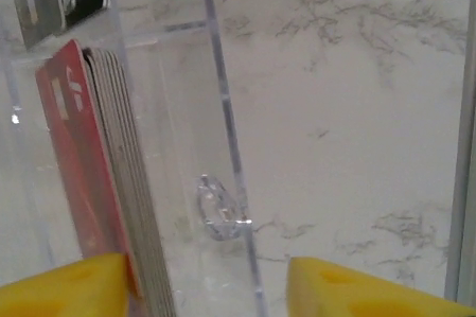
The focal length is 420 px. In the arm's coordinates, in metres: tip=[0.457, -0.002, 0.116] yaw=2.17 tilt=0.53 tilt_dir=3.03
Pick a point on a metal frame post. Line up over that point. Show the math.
Metal frame post: pixel (472, 112)
Where the gripper would land: (127, 187)
Error right in the image ≈ 0.227 m
Error up in the image ≈ 0.033 m
Image right, in the arm's axes = (cos(yaw), sin(yaw)) = (cos(2.17), sin(2.17)) = (-0.564, 0.826)
Image up, in the arm's axes = (-sin(yaw), cos(yaw)) = (-0.826, -0.564)
Move = error right * image right + error up * image up = 0.227 * (-0.564, 0.826) + 0.033 * (-0.826, -0.564) = (-0.155, 0.169) m
Target = tip + move = (0.457, -0.002) + (-0.155, 0.169) = (0.302, 0.167) m
Distance to move = sqrt((-0.155)^2 + 0.169^2) = 0.229 m
Lined up before the move (within 0.02 m)? 0.229 >= 0.02, so no
